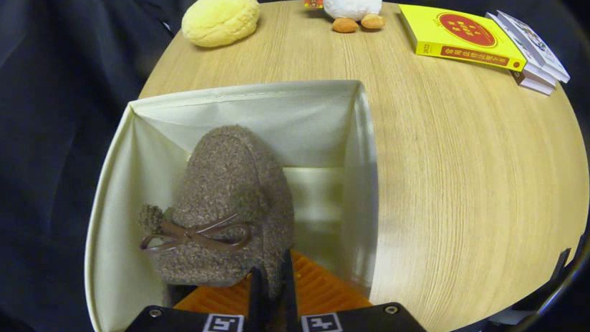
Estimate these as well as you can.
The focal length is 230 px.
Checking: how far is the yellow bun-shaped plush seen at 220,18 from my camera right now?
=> 34.6 cm
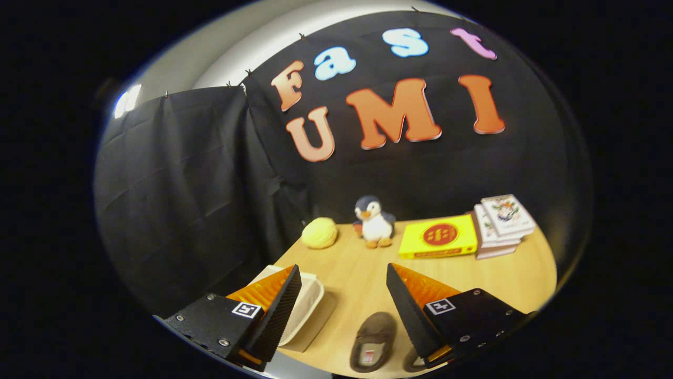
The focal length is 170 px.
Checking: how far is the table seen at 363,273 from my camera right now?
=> 51.2 cm
